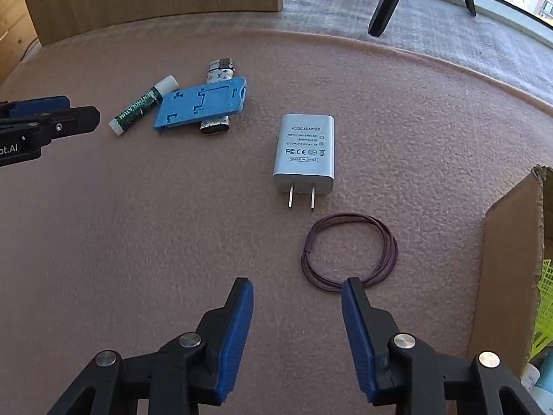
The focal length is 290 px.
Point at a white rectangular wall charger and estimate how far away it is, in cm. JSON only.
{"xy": [303, 164], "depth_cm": 16.5}
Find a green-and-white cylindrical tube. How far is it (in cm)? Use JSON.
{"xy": [168, 84], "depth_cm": 22.0}
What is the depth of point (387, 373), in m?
0.067
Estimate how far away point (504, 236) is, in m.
0.133
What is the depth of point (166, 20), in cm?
29.7
